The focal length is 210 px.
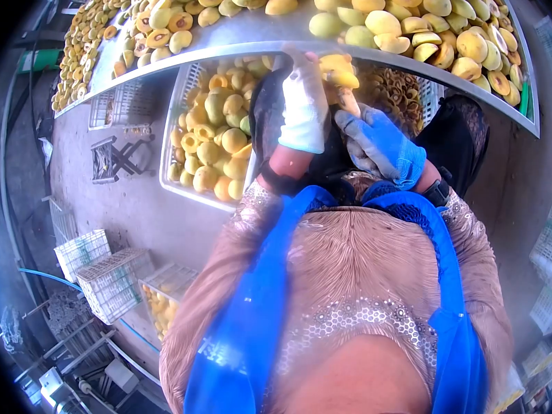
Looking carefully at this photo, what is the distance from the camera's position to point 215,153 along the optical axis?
1.942ft

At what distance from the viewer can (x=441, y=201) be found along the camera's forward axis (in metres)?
0.222

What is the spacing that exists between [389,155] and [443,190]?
3.74 inches

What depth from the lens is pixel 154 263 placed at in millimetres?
1220

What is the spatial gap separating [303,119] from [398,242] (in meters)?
0.177

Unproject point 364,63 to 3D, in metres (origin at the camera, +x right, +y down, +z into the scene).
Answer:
(0.265, -0.452, 0.507)

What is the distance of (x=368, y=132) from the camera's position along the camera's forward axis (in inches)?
8.96

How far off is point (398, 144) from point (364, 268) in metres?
0.154

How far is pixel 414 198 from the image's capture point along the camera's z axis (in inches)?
7.82

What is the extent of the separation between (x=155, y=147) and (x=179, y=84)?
0.520 metres

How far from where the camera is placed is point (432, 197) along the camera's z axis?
0.741ft

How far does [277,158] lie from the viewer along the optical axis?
0.277 m

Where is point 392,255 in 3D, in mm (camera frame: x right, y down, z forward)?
(118, 49, 189)

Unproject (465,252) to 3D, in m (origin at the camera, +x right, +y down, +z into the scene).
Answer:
(0.280, 0.067, 0.214)

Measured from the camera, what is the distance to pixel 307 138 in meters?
0.246

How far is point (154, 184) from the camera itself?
1.030 metres

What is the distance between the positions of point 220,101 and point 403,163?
0.488 m
